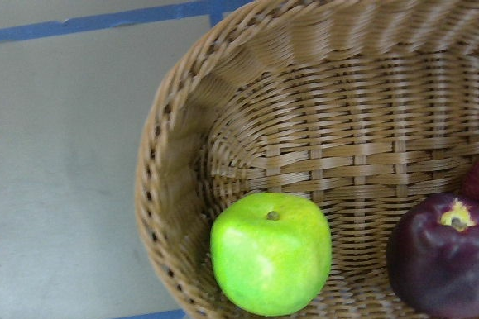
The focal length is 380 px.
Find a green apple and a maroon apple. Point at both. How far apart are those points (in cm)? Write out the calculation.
Green apple: pixel (270, 252), depth ≈ 23.5 cm
Maroon apple: pixel (438, 264), depth ≈ 24.9 cm
Offset across the image ≈ 11.1 cm
Depth offset = 24.9 − 23.5 = 1.4 cm
Distance = √(offset across the image² + depth offset²) = √(11.1² + 1.4²) = 11.2 cm
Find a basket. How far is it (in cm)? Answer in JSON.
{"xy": [347, 125], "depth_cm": 28.5}
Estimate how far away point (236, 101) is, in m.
0.28
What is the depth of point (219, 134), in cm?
28.4
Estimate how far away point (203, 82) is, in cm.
22.5
